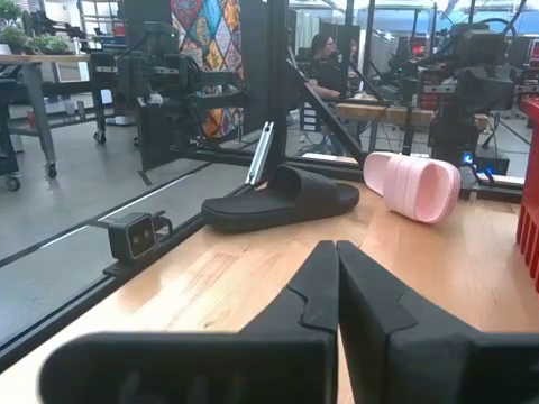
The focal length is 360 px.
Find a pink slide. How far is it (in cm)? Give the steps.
Location: (418, 183)
Opposite edges: (405, 216), (415, 157)
Span in the image = √((415 - 405)² + (216 - 157)²) = 60 px
Real span ≈ 9.5 cm
Distance from the camera = focal length × real span / span in the image = 360 × 9.5 / 60 = 57.0 cm
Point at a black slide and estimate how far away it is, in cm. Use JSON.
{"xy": [302, 196], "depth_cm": 55.9}
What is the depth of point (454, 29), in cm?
58.3
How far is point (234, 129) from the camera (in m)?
4.72
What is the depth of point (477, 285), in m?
0.43
